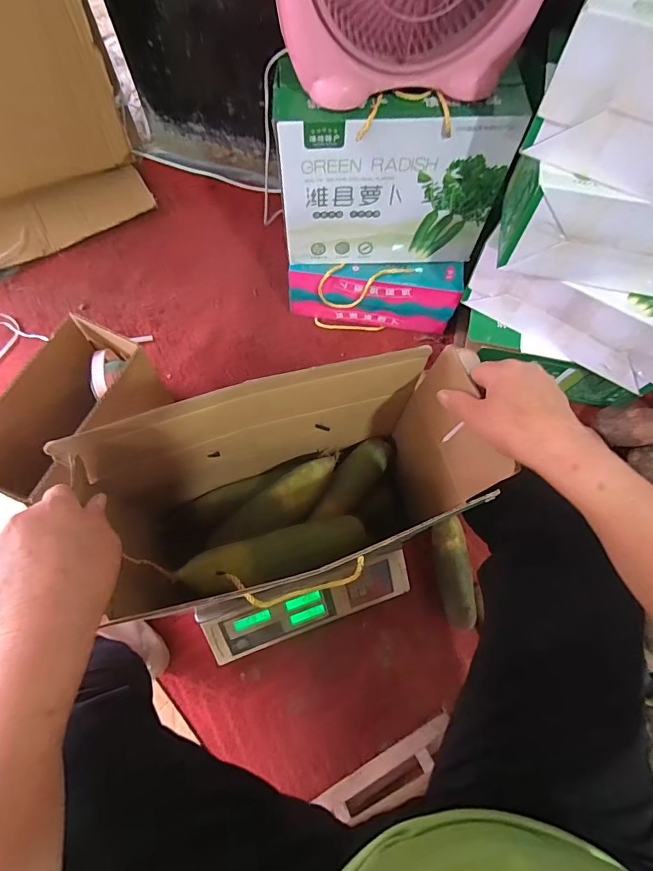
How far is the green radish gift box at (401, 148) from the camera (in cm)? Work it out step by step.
Opposite edges: (271, 124), (529, 124)
Actual size ≈ 42.6 cm
Apparent size = 529 − 271 = 258 px
Focal length ≈ 430 px
Depth = focal length × actual size / apparent size = 430 × 42.6 / 258 = 71.0 cm
